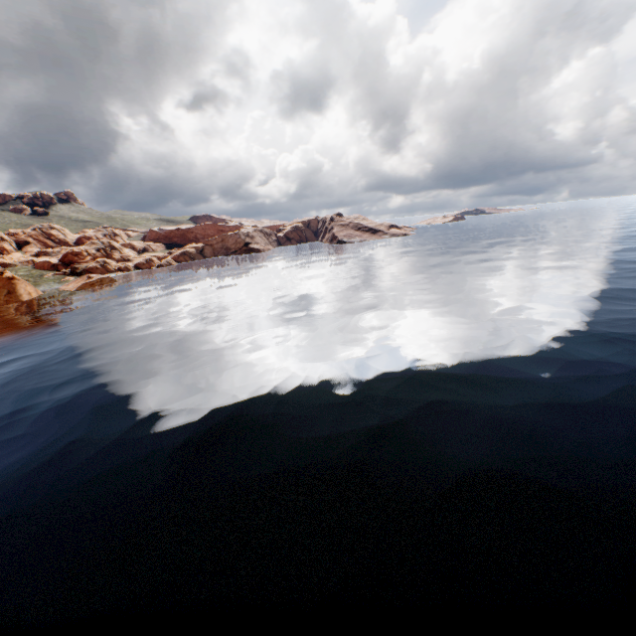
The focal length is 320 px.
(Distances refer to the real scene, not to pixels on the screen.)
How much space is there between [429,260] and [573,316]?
1287 inches

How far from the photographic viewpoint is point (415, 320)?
25781 millimetres

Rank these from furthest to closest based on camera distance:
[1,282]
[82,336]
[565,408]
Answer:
[1,282] → [82,336] → [565,408]

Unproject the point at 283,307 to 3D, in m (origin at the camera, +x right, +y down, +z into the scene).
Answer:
(-3.68, -1.12, 34.16)

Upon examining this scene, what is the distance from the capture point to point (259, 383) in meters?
18.2

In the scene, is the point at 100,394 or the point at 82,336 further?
the point at 82,336

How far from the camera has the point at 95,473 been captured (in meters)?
12.5

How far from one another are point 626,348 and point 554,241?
53489 mm

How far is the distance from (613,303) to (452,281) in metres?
15.0

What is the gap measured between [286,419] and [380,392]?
4868 millimetres

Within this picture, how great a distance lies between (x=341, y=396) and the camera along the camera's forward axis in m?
16.0

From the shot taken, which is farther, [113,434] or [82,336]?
[82,336]

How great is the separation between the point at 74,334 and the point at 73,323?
6030 mm

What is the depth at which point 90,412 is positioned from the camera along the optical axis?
16969mm

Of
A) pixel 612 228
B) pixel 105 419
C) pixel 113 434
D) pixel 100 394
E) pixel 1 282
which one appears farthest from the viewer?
pixel 612 228

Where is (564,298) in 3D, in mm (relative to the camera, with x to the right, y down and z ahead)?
(21137, -1659, 27219)

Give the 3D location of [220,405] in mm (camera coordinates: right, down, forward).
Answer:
(-5016, 4507, 16297)

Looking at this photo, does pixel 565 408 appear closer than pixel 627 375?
Yes

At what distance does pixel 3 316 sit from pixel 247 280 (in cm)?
3485

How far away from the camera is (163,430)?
1475cm

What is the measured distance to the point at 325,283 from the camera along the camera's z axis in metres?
44.4

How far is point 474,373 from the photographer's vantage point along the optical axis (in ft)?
55.2

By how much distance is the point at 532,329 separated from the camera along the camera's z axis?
21.6 m
